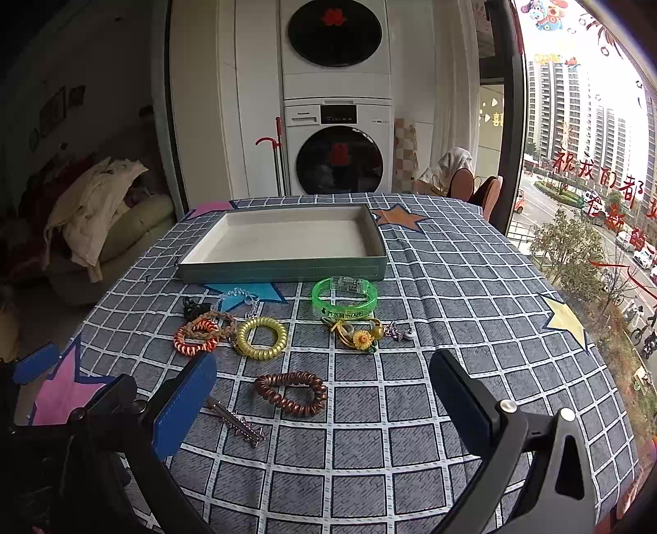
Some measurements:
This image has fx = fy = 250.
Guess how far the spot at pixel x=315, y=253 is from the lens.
38.7 cm
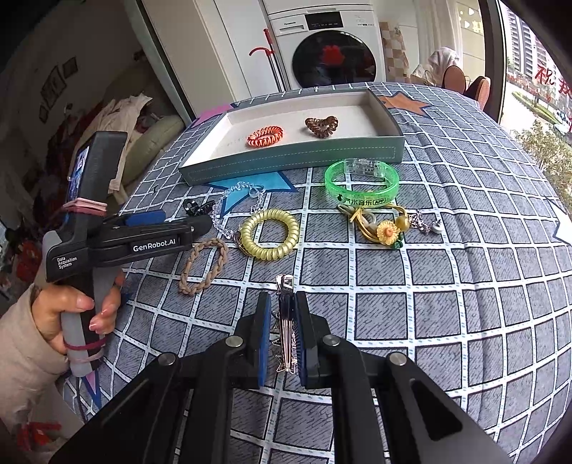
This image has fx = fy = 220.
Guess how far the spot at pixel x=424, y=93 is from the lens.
34.3 cm
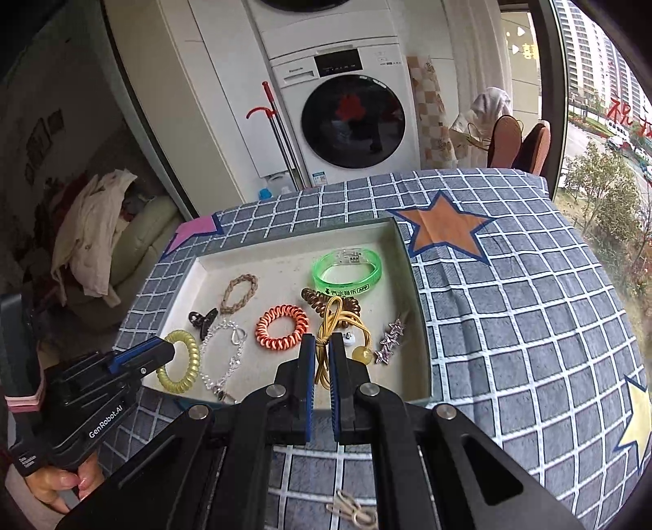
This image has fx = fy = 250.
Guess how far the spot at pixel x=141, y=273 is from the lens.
88.9 cm
